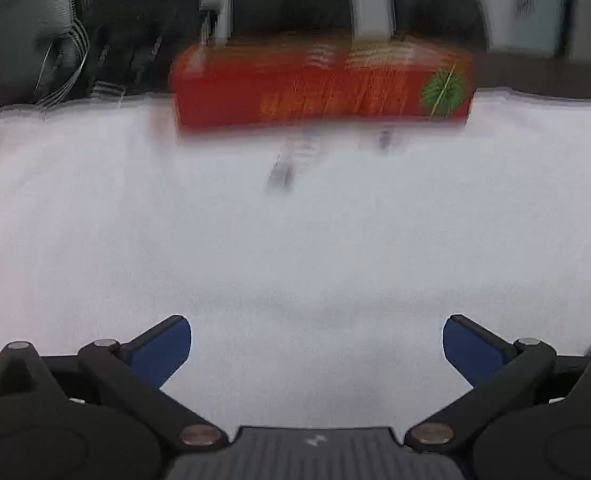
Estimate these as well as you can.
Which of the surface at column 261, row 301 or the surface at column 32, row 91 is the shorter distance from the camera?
The surface at column 261, row 301
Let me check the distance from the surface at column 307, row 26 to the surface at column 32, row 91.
1093 millimeters
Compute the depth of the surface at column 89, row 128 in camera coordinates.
434 millimeters
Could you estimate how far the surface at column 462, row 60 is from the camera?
398 millimeters
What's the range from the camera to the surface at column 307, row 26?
1335 millimeters
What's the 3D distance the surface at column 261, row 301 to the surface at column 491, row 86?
597 millimeters
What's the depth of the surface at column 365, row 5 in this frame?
2530 millimeters
